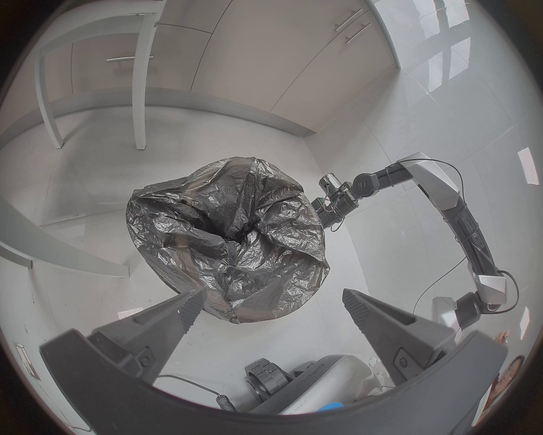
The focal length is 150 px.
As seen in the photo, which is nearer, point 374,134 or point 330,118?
point 374,134

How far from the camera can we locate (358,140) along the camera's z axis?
69.8 centimetres

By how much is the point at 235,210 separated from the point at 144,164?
37.3cm

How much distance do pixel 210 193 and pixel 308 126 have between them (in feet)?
2.880

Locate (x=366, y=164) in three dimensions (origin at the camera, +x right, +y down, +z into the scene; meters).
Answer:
(0.528, -0.296, 0.698)

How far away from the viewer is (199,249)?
13.9 cm

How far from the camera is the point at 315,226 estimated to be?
260 mm

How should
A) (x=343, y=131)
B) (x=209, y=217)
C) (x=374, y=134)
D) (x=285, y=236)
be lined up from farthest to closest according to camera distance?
(x=343, y=131) → (x=374, y=134) → (x=285, y=236) → (x=209, y=217)

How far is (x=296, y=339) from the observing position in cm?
40.1

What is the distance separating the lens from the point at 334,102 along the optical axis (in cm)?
64.1

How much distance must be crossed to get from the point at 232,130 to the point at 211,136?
0.417 ft

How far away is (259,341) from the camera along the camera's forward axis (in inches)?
13.39

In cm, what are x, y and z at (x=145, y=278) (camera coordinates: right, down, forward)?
(-28.9, 14.0, 25.5)

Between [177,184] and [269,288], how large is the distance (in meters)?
0.154

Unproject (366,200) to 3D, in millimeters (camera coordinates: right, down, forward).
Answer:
(537, -94, 732)

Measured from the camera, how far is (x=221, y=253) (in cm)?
15.3

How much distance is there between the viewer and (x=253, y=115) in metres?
0.659

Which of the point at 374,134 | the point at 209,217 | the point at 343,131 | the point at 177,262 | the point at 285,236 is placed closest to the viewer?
the point at 177,262

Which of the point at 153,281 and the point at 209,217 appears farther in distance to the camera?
the point at 153,281

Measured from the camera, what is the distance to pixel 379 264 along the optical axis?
70.0cm

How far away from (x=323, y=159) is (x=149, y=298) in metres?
1.060

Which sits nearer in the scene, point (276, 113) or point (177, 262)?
point (177, 262)

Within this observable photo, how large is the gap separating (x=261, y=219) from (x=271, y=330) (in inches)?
13.99
